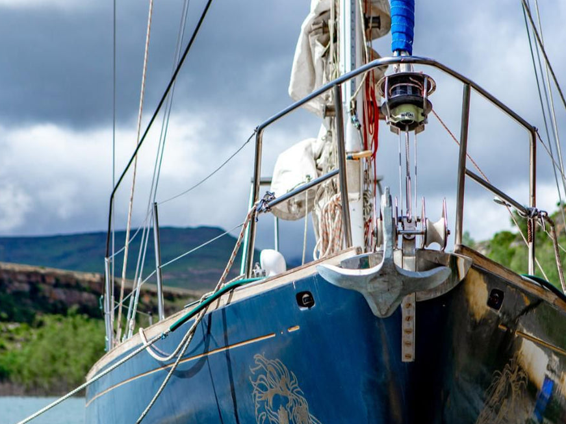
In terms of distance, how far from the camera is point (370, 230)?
7.55 meters

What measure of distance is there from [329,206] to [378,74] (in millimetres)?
2070

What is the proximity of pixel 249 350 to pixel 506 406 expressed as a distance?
174 centimetres

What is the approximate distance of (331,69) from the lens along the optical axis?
936 cm

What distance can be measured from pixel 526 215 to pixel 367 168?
140 centimetres

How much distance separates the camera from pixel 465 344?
6.03 metres

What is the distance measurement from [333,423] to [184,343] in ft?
4.04

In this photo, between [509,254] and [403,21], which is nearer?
[403,21]

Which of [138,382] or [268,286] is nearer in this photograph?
[268,286]

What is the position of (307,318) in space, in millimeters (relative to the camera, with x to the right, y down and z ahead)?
(157, 677, 6096)

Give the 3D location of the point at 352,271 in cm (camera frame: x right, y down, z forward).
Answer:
(42, 36, 581)

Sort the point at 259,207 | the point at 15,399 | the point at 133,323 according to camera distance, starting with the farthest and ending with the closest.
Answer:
1. the point at 15,399
2. the point at 133,323
3. the point at 259,207

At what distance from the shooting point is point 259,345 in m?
6.31

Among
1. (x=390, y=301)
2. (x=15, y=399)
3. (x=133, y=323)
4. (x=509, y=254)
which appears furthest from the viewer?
(x=15, y=399)

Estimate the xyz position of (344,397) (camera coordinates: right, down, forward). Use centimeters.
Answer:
(39, 118, 610)

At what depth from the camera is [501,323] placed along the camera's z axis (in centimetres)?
616

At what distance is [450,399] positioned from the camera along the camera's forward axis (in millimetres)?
6084

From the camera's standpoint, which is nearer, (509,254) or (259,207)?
(259,207)

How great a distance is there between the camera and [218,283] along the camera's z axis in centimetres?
702

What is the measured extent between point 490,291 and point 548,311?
61cm

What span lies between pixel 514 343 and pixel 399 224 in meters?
1.21

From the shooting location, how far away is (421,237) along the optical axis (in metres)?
5.96

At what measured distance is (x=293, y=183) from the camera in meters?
8.83
